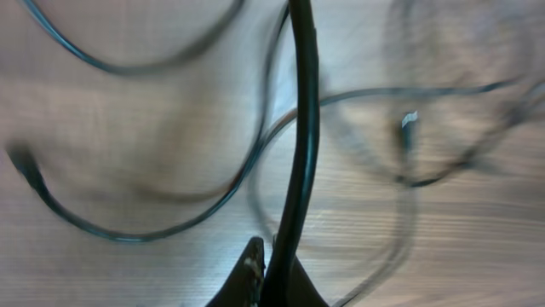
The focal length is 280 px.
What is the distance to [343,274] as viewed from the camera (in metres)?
0.233

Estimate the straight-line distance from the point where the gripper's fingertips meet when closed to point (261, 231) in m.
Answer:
0.123

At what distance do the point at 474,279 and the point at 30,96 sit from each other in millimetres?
384

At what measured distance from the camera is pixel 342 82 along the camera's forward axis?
0.205m

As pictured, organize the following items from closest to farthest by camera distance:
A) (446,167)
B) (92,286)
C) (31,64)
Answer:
(31,64) < (92,286) < (446,167)

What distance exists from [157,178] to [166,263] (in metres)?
0.066

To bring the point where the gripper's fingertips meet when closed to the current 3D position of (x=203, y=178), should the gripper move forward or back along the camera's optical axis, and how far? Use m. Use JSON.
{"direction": "forward", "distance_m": 0.107}

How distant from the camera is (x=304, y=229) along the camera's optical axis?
0.220 meters

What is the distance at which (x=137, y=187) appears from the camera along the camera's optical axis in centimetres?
19.6

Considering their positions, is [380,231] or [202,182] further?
[380,231]

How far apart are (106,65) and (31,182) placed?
95 mm

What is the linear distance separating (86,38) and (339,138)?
0.606 ft

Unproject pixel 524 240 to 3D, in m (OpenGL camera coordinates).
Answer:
(0.234, -0.081, -0.255)

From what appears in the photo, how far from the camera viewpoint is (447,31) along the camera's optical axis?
21.0 cm

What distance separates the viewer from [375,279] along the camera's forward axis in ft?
0.782

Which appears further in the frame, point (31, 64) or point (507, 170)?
point (507, 170)

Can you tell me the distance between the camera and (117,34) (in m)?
0.178

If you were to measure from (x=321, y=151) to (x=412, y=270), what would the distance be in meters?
0.140

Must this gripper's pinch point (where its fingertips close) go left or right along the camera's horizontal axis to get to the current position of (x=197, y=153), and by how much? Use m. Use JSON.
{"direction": "left", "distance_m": 0.054}

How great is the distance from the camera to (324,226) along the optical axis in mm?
223

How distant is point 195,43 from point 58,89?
93 millimetres

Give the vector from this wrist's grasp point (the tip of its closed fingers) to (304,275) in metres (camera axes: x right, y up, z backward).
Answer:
(0.009, 0.004, 0.027)

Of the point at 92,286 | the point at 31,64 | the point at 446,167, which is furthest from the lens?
the point at 446,167

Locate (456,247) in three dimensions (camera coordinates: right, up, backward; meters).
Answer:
(0.163, -0.084, -0.245)

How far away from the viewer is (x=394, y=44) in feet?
0.674

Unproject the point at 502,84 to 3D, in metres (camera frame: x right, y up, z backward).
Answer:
(0.188, 0.057, -0.224)

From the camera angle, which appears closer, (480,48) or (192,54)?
(192,54)
